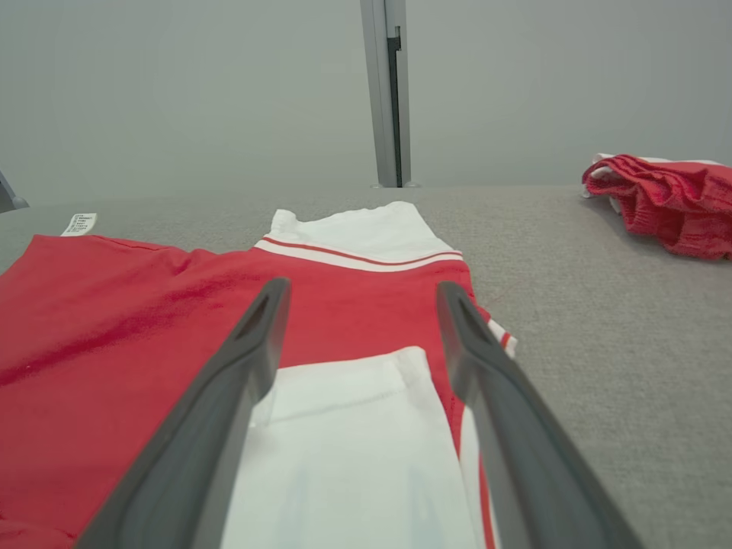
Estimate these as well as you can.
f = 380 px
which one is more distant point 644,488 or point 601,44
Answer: Point 601,44.
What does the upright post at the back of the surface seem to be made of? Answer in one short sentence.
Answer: It seems to be made of metal.
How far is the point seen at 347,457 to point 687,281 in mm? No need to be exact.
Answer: 242 mm.
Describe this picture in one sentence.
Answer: Two gripper fingers reach over a red and white garment spread on a grey surface, with a crumpled red and white cloth off to the right and a pale wall or panel behind.
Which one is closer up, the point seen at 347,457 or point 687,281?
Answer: The point seen at 347,457.
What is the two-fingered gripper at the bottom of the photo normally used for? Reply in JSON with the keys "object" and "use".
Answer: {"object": "two-fingered gripper", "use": "grasping and moving objects"}
